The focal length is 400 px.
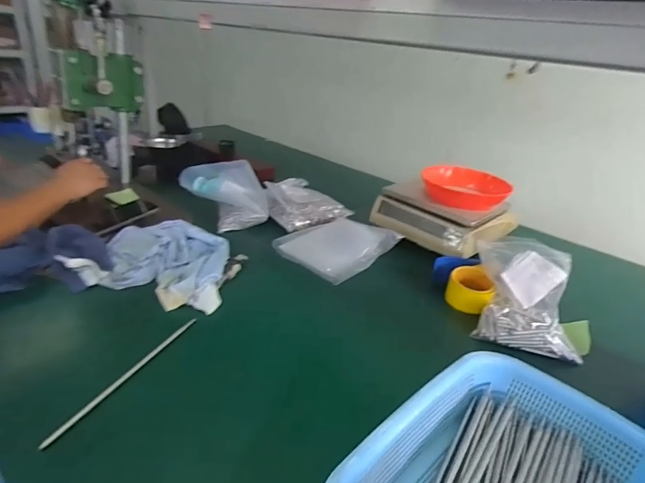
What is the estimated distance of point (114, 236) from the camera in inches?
30.71

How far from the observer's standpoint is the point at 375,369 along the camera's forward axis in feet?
2.026

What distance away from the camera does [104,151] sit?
98.1 centimetres

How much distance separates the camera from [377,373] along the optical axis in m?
0.614

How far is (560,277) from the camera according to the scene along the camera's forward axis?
2.397 feet

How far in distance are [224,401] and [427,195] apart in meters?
0.614

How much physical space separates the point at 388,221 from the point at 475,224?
0.209 meters

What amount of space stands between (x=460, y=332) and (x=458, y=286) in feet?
0.321

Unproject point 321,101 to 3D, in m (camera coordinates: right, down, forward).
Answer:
(-0.005, -0.669, 1.911)

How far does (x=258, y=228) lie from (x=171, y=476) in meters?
0.558

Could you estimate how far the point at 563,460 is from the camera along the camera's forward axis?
0.431m

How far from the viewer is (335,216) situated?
1.030 meters

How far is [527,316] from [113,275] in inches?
28.17

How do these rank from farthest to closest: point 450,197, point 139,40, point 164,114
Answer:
point 164,114 > point 139,40 > point 450,197

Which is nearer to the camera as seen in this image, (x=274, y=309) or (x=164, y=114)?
(x=274, y=309)

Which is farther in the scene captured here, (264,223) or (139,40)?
(139,40)

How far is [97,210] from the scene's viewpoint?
3.196 feet

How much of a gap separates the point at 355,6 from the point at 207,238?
507 millimetres

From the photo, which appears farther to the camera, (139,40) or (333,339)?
(139,40)

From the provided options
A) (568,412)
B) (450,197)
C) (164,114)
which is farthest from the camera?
(164,114)

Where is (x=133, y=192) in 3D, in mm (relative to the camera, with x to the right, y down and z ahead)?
(-481, -125, 1015)

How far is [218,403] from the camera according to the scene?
23.70 inches

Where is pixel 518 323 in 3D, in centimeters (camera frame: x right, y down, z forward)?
(32.7, 13.7, 66.8)
